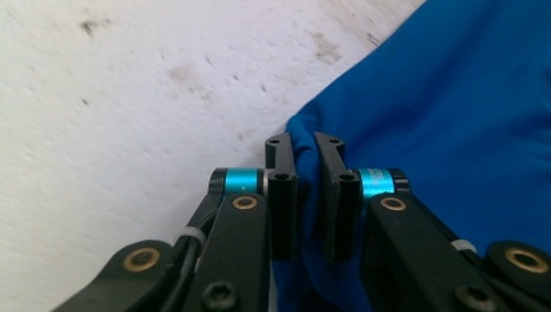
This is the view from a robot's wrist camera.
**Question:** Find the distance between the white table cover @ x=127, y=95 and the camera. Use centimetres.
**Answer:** 12.4 centimetres

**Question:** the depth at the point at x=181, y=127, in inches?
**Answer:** 4.8 inches

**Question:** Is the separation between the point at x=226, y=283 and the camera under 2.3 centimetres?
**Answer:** No

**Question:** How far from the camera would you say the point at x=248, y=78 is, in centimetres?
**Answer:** 13.8 centimetres

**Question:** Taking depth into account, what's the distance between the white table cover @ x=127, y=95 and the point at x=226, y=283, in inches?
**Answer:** 4.1 inches

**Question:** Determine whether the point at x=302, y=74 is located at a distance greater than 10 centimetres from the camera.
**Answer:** Yes

